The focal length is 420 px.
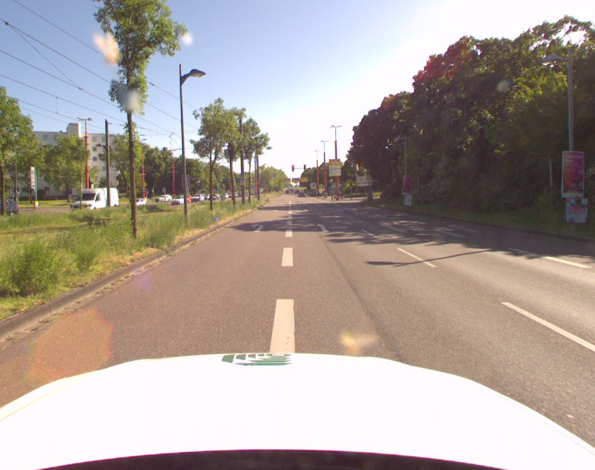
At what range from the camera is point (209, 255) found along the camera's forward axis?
10402 millimetres

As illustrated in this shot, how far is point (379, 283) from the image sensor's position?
7394 mm

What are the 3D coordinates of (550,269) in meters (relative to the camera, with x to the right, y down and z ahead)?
(4.82, 0.61, 8.95)

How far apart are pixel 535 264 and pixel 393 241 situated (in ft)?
15.2

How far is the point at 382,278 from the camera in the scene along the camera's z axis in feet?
25.7

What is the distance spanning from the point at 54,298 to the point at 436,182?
123 ft

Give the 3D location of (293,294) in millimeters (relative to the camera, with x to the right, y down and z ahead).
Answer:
(-117, 869, 6582)

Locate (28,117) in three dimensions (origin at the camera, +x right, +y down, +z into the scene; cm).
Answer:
(-1575, -670, 2248)

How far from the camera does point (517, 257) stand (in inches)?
415

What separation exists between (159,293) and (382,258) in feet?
18.1

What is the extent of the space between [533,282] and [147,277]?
6.67m

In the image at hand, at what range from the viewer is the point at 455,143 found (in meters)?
28.0

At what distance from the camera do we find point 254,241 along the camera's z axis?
13256 millimetres

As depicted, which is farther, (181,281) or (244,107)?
(244,107)

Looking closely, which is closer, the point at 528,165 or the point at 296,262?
the point at 296,262

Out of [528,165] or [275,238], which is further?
[528,165]

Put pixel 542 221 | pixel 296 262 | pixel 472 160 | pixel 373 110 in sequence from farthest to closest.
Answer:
pixel 373 110, pixel 472 160, pixel 542 221, pixel 296 262

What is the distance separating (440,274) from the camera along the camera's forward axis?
8239 millimetres

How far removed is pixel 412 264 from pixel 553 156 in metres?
15.4

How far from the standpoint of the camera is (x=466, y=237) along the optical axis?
1496cm

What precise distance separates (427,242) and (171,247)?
297 inches

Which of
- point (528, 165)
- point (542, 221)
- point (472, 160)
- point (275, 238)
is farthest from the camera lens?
point (472, 160)

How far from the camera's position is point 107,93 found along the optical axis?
10773 mm
